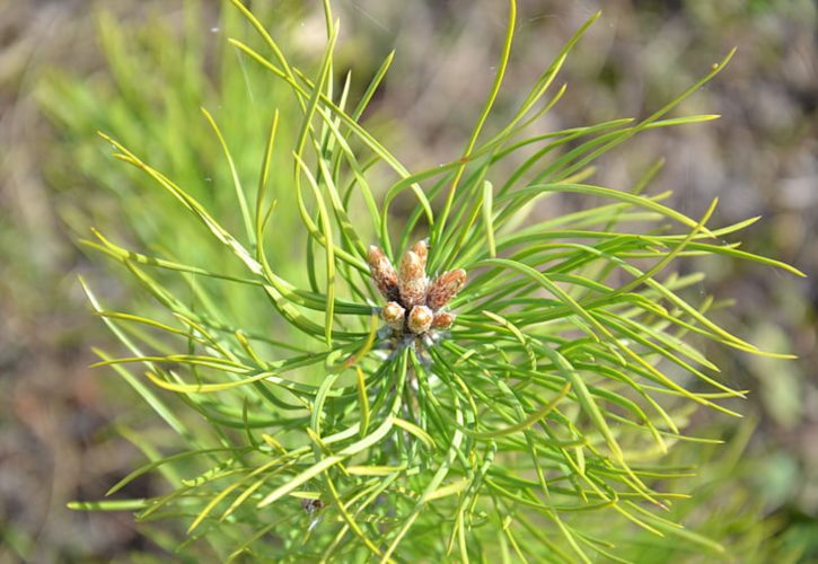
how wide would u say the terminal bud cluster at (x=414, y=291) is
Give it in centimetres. Roughly 2 cm
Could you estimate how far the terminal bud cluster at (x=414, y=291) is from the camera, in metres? Roughly 0.19 m
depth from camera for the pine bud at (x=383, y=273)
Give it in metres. Roughly 0.19 m
